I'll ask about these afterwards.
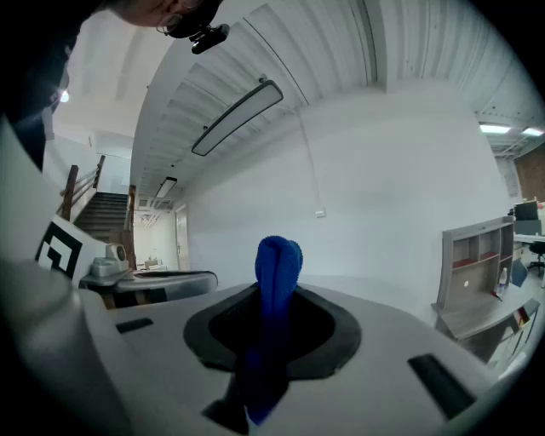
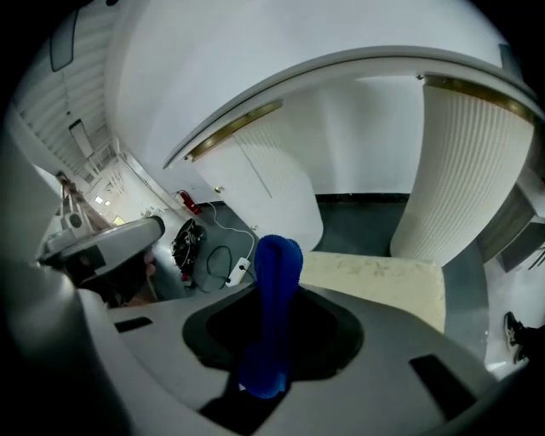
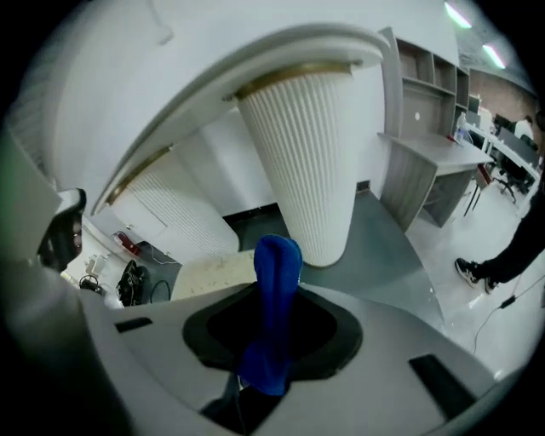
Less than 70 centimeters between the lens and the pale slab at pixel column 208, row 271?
Yes
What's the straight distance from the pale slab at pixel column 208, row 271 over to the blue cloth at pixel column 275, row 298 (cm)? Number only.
28
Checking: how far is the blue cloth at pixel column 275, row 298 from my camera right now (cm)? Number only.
8
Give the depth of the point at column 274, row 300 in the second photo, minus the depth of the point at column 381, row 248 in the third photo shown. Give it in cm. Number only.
-45
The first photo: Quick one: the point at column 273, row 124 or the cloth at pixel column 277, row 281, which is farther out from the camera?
point at column 273, row 124
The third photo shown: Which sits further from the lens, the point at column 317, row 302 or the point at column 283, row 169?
point at column 283, row 169
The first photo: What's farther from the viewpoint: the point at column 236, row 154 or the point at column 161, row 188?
point at column 161, row 188
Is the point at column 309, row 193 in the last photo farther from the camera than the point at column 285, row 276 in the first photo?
Yes
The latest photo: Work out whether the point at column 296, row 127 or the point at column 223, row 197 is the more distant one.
point at column 223, row 197
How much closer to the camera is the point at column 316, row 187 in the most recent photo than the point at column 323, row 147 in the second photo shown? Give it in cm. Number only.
32
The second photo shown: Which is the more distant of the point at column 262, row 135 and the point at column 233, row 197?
point at column 233, row 197
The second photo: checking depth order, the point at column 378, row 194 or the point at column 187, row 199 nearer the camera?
point at column 378, row 194
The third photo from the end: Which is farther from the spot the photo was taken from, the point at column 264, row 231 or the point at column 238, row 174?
point at column 238, row 174
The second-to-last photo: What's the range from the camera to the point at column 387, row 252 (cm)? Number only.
54
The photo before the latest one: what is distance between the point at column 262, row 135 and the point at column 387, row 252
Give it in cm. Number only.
79
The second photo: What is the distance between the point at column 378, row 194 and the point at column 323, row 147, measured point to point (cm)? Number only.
48
